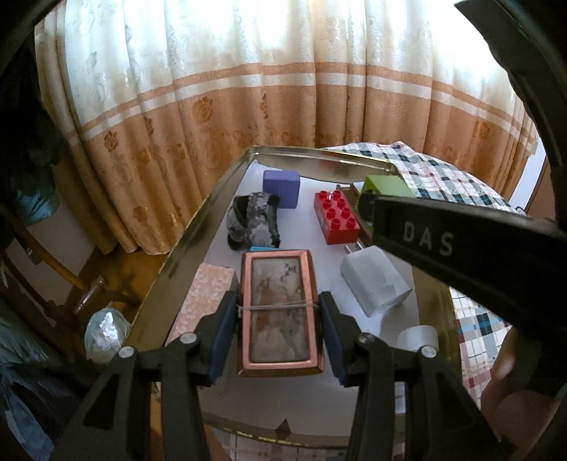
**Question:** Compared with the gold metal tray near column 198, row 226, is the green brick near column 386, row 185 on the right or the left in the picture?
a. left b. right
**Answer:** b.

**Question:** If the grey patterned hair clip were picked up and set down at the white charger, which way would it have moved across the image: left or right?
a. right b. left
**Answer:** a.

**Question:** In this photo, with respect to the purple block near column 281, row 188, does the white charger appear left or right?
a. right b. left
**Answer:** a.

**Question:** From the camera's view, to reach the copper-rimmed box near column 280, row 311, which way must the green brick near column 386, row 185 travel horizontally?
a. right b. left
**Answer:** b.

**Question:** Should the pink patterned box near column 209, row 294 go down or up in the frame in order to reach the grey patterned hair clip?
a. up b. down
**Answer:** a.

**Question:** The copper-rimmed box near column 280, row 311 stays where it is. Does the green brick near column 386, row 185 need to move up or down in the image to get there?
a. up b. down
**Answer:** b.

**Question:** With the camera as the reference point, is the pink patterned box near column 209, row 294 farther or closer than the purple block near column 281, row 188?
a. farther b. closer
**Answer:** b.

